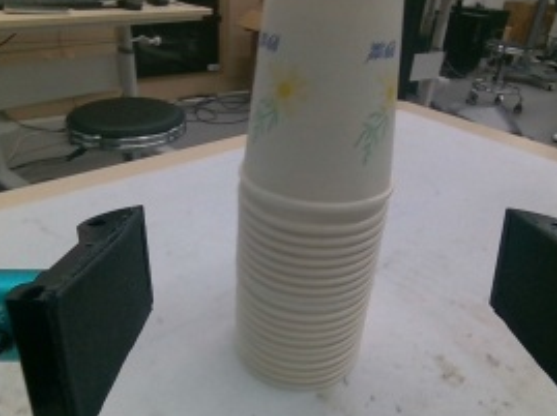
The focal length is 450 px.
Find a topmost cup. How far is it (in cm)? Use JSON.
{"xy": [328, 46], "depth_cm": 15.7}
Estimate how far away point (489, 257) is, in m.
0.357
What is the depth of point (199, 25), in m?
2.554
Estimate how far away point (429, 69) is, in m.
2.537
